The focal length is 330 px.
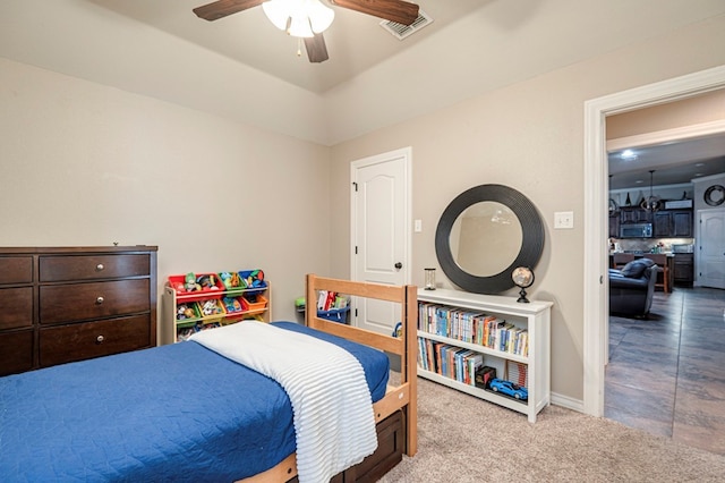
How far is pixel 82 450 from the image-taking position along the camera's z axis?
0.86m

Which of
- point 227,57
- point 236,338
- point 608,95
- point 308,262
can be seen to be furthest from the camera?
point 308,262

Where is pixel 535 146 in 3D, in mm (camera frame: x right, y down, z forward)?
(1318, -722, 2529)

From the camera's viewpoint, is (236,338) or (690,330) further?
(690,330)

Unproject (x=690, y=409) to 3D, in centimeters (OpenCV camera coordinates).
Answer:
(228, 117, 231)

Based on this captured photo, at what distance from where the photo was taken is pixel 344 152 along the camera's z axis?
4137 mm

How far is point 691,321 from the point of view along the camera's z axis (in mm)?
4812

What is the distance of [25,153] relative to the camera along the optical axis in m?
2.38

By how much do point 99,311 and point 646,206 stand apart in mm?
11278

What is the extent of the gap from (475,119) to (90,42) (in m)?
3.00

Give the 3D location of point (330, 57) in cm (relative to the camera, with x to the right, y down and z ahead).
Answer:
(-28, -160, 288)

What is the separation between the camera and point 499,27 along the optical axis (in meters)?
2.33

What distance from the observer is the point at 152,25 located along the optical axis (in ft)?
7.93

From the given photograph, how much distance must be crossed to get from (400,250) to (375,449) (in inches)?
88.2

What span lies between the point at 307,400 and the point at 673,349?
4294mm

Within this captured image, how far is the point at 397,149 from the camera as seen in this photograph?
139 inches

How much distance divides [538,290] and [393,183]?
1.77 m

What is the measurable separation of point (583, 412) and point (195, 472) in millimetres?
2442

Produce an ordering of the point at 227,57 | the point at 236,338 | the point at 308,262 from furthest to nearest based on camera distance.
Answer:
the point at 308,262, the point at 227,57, the point at 236,338

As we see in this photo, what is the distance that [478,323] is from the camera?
248 cm

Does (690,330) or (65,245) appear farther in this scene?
(690,330)

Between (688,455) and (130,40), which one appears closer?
(688,455)

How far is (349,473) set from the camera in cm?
145
